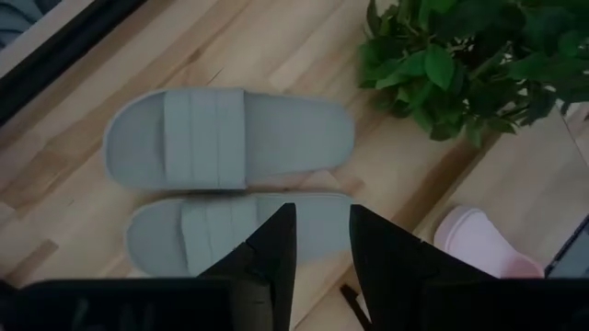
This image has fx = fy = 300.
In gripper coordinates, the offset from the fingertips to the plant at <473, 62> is 0.145 metres to the right, 0.054 metres up and 0.180 metres forward.
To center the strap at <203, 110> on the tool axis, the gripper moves 0.092 metres to the left and 0.014 metres up.
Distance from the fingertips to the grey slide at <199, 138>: 0.188 metres.
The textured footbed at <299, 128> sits 0.223 metres from the gripper's fingertips.
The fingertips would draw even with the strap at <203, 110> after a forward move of 0.167 metres.
